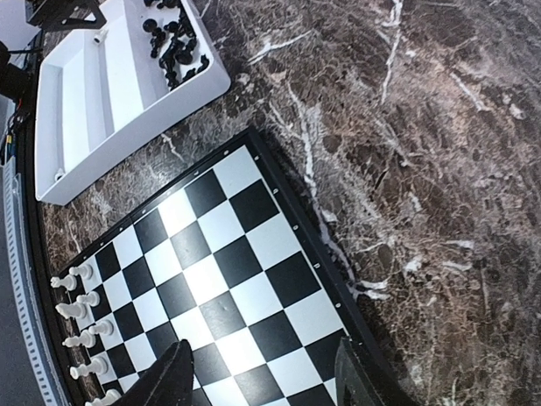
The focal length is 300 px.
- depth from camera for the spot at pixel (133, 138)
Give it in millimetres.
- 277 millimetres
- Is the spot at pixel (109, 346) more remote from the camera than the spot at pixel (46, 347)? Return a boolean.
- false
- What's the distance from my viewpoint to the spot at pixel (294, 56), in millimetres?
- 263 millimetres
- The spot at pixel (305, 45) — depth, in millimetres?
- 261 millimetres
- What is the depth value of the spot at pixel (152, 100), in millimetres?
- 275 millimetres
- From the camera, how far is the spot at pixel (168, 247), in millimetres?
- 244 millimetres
